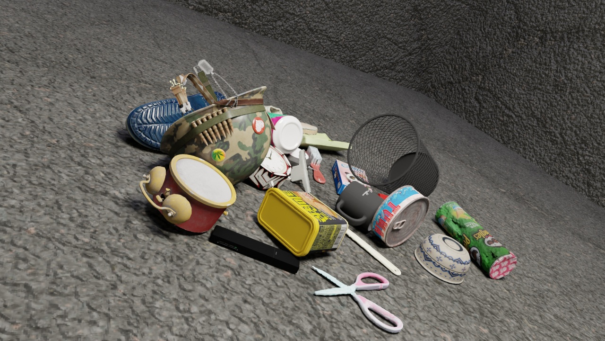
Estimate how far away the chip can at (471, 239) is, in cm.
106.1
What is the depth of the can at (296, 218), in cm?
77.6
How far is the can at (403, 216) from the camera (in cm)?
91.2
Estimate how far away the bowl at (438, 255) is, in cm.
92.3
